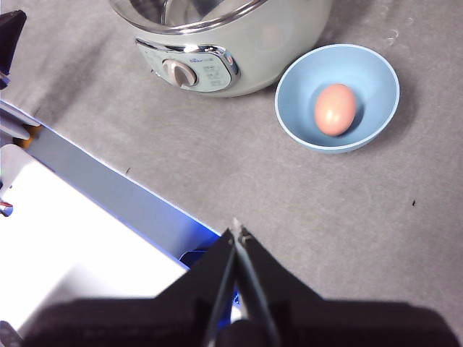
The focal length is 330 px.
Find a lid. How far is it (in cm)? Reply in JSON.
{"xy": [171, 17], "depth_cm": 41.7}
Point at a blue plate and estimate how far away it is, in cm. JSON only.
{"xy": [356, 66], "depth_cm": 35.6}
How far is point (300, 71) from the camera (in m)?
0.362
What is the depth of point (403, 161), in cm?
34.5
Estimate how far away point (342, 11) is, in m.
0.425
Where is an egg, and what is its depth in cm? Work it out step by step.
Position in the image: (335, 106)
Edges: (335, 84), (335, 135)
Size in the image = 135 − 84 = 51 px
True size ≈ 5.6 cm
Depth = focal length × true size ÷ size in the image = 330 × 5.6 ÷ 51 = 36.2 cm
